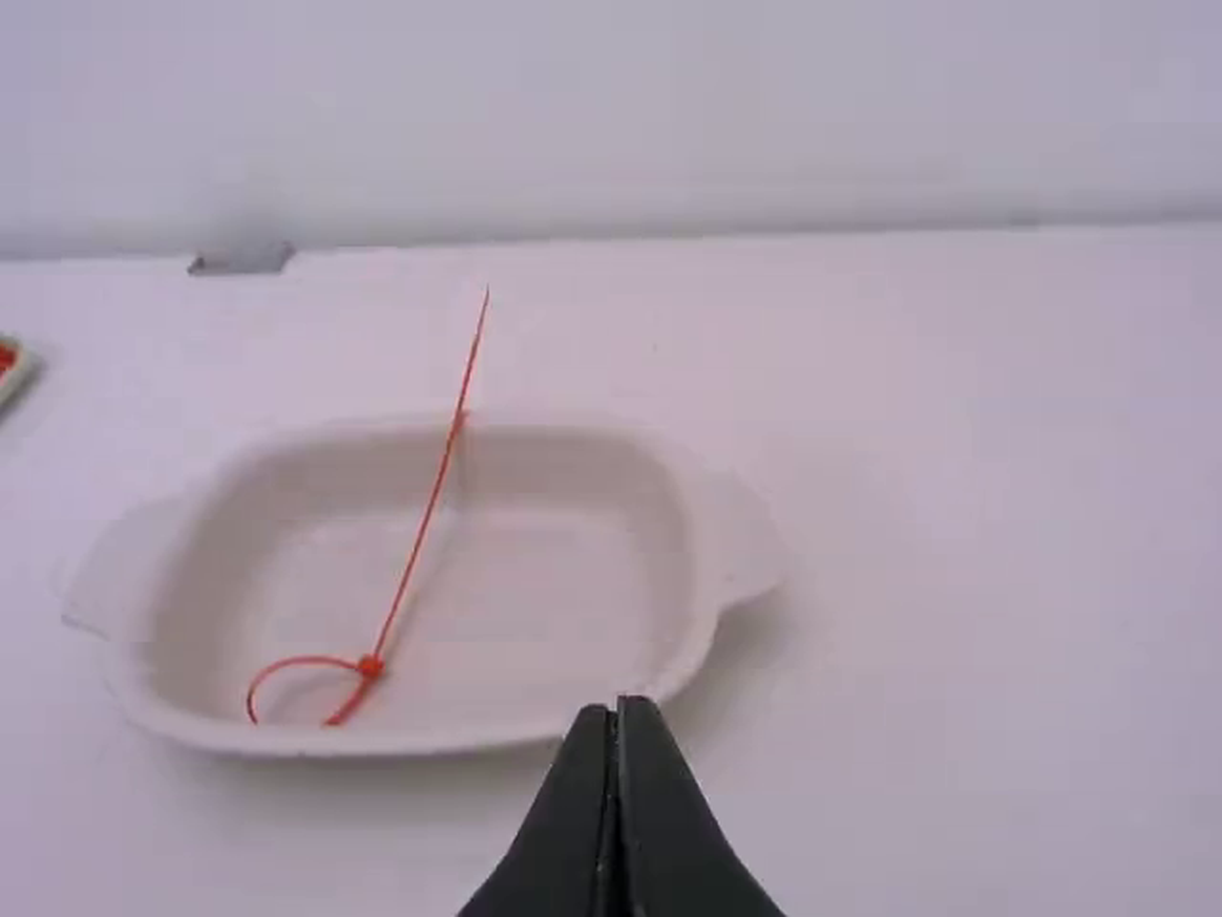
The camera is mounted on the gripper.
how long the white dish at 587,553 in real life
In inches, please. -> 9.2
